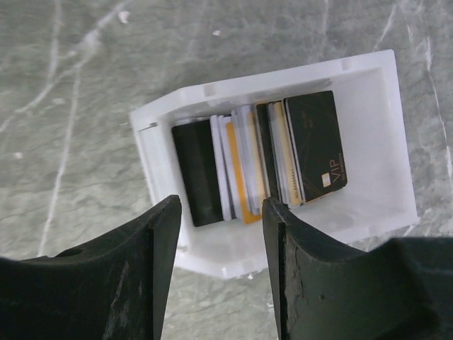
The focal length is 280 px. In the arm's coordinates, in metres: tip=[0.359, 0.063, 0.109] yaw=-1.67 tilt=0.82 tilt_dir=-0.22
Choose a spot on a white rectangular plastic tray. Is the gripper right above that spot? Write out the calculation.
White rectangular plastic tray: pixel (375, 205)
Going straight down, the gripper lands at: (216, 182)
Gap right in the picture ≈ 0.121 m
Gap up in the picture ≈ -0.016 m
Picture right, in the arm's axes = (cos(yaw), sin(yaw)) = (cos(-1.67), sin(-1.67)) = (-0.099, -0.995)
Picture up, in the arm's axes = (-sin(yaw), cos(yaw)) = (0.995, -0.099)
Move = gap right × picture right + gap up × picture up = 0.121 × (-0.099, -0.995) + (-0.016) × (0.995, -0.099) = (-0.028, -0.119) m
Goal = tip + move = (0.359, 0.063) + (-0.028, -0.119) = (0.331, -0.056) m
Length of the move = √((-0.028)² + (-0.119)²) = 0.122 m
Lined up (within 0.02 m)? 0.122 ≥ 0.02, so no
